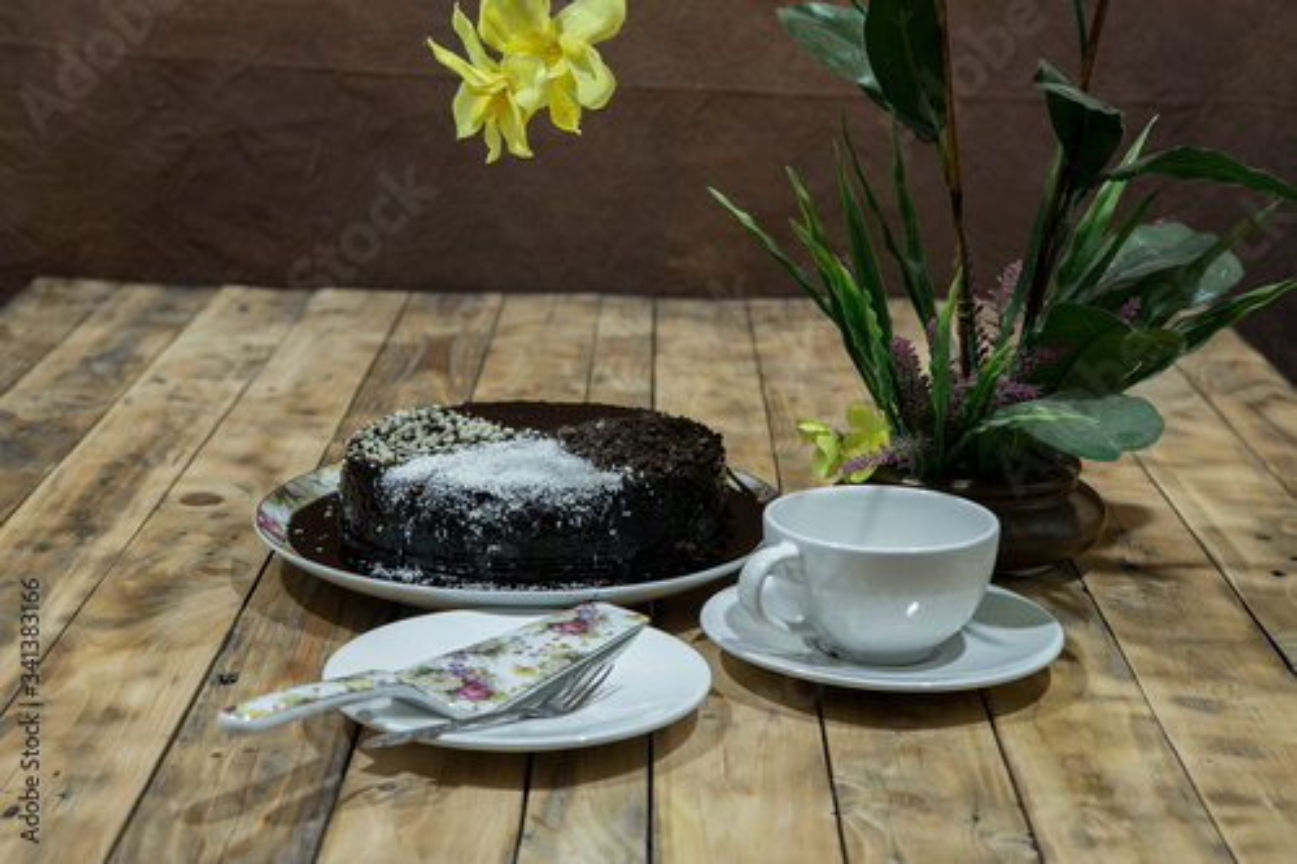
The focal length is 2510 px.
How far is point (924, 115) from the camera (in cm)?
134.1
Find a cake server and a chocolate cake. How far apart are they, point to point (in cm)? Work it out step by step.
Cake server: at (463, 670), depth ≈ 114.0 cm
Chocolate cake: at (530, 491), depth ≈ 125.4 cm
Offset across the image ≈ 8.3 cm
Depth offset = 125.4 - 114.0 = 11.4 cm
Distance = √(offset across the image² + depth offset²) = √(8.3² + 11.4²) = 14.1 cm
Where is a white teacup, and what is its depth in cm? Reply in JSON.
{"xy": [872, 569], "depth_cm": 115.4}
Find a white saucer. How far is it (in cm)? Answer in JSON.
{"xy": [605, 720], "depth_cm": 112.5}
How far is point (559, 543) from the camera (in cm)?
125.5
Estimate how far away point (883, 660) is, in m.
1.199
